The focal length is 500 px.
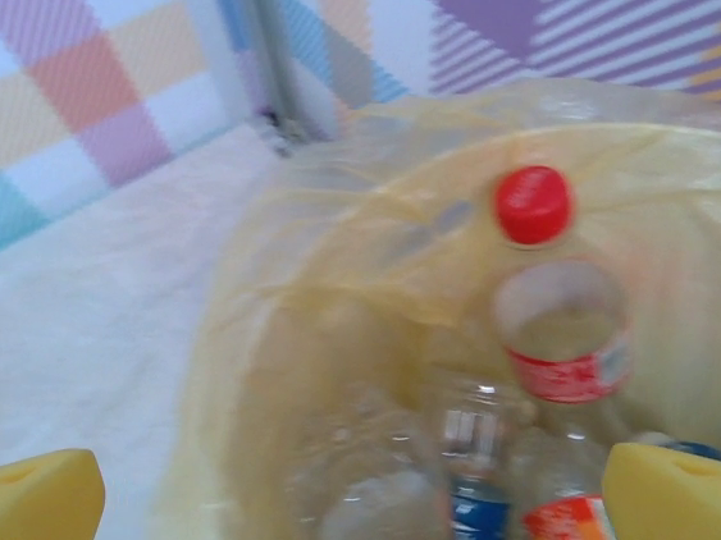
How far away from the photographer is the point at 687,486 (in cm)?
7.3

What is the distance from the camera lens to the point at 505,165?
210 millimetres

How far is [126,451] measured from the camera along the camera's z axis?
44.6 cm

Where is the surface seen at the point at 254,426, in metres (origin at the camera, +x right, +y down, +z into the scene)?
(-0.034, 0.050, 0.157)

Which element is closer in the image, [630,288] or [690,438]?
[630,288]

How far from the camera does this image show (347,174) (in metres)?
0.198

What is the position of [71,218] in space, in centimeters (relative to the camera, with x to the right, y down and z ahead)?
(-35.7, -6.4, 60.6)

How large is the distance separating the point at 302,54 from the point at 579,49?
0.394 metres

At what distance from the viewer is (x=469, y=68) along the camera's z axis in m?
0.349

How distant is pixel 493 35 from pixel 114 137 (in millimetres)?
476

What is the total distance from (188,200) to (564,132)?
0.497 metres

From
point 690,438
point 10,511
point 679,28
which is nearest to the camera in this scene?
point 10,511

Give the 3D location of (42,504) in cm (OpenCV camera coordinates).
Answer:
(-4.9, 3.6, 7.5)

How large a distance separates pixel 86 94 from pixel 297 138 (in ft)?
0.820

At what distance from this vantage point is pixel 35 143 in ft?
1.809

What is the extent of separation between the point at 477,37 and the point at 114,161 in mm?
484

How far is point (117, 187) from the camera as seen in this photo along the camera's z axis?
0.645 meters

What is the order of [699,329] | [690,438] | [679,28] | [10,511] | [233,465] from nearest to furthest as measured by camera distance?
1. [10,511]
2. [233,465]
3. [679,28]
4. [699,329]
5. [690,438]

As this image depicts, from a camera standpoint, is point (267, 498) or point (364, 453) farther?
point (364, 453)

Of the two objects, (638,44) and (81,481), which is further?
(638,44)

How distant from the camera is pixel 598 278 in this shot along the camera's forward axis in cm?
24.3

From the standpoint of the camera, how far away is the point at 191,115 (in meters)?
0.641

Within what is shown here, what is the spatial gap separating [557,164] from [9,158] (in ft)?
1.913
